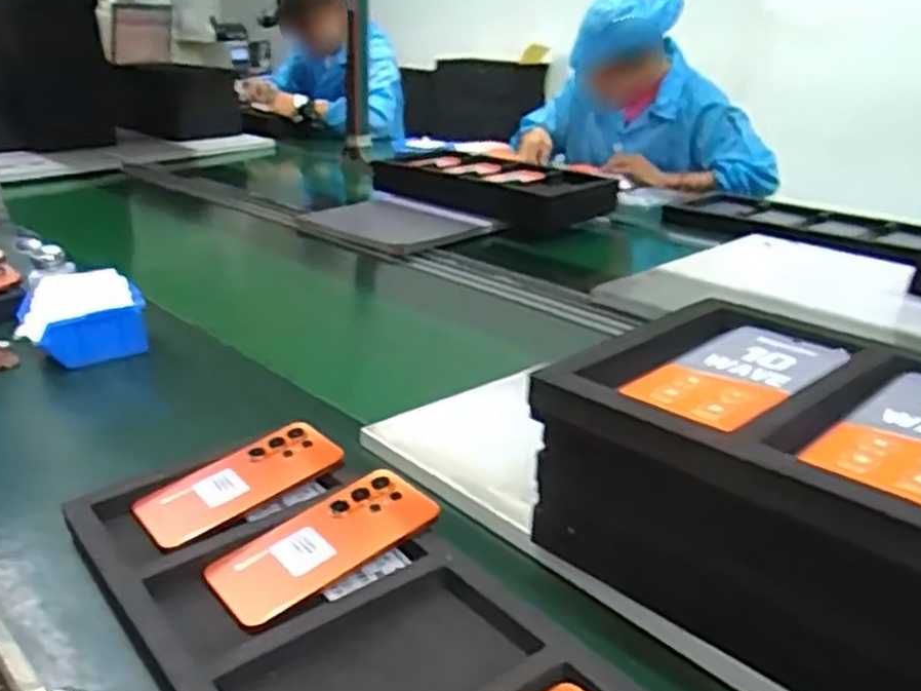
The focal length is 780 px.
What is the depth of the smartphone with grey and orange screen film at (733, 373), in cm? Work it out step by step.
Edge pixels: (617, 390), (849, 354)
True size across the view ≈ 14.8 cm
Apparent size = √((849 - 617)² + (390 - 354)²) = 235 px
Depth = focal length × true size / apparent size = 780 × 14.8 / 235 = 49.1 cm
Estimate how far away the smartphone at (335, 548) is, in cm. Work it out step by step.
Edge pixels: (224, 606), (422, 491)
True size across the view ≈ 17.2 cm
Apparent size = √((422 - 224)² + (606 - 491)²) = 229 px
Depth = focal length × true size / apparent size = 780 × 17.2 / 229 = 58.6 cm
